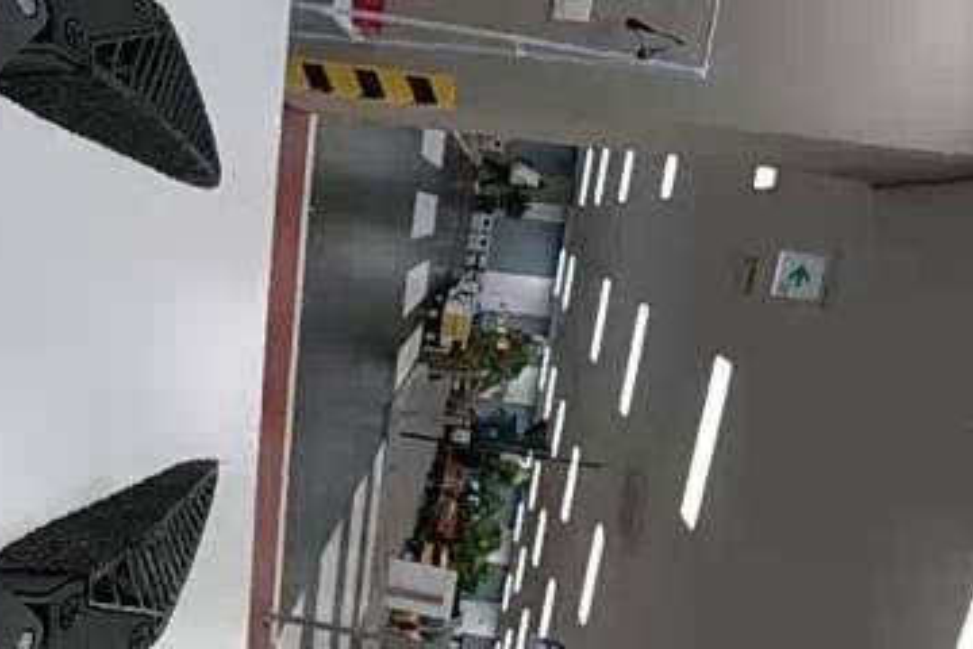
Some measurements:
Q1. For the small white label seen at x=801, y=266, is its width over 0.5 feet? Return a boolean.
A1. True

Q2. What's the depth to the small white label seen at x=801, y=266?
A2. About 9.5 feet.

